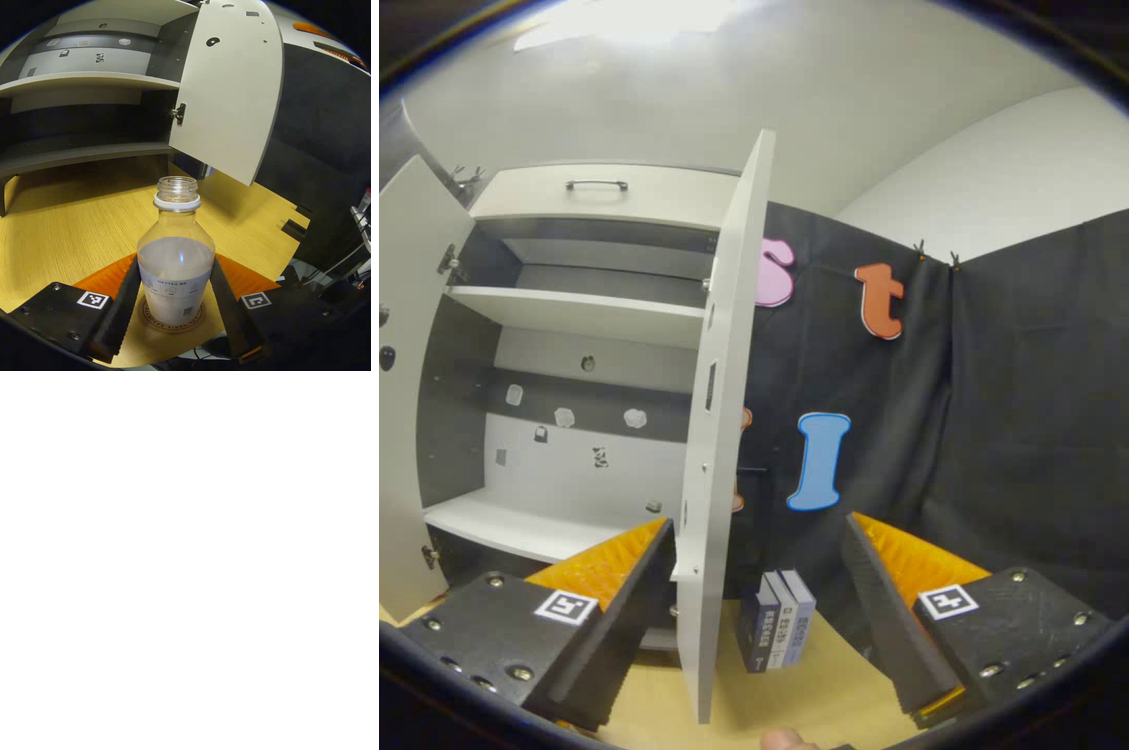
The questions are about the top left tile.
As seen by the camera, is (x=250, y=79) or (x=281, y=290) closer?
(x=281, y=290)

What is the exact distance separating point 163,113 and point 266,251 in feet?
1.428

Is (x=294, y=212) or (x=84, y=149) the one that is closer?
(x=84, y=149)

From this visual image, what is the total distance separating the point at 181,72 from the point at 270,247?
0.512 metres

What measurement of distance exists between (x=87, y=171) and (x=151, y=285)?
399mm

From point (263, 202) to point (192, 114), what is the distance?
0.329m

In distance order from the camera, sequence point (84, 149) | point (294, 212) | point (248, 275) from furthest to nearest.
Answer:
1. point (294, 212)
2. point (84, 149)
3. point (248, 275)

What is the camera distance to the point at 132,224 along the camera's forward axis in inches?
10.43

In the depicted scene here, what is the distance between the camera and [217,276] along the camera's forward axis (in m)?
0.112

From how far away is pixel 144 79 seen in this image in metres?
0.260

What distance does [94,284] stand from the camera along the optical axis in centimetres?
7.8

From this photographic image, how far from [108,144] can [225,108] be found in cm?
25.3

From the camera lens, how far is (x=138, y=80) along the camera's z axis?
10.06 inches

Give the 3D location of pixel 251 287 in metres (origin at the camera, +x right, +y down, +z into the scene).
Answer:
(0.045, 0.075, 0.082)

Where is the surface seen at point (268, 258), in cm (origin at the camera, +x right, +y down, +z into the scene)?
(15.5, 15.1, 24.9)

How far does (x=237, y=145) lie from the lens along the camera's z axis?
24.9 cm

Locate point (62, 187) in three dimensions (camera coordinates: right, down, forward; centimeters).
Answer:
(-28.6, 0.4, 30.7)

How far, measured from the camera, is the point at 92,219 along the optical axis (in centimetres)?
25.1

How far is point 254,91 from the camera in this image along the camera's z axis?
7.97 inches

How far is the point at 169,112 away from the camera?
13.31 inches

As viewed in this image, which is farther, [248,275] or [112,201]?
[112,201]

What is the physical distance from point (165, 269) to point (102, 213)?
22.4cm

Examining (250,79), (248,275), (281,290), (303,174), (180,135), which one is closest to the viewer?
(281,290)
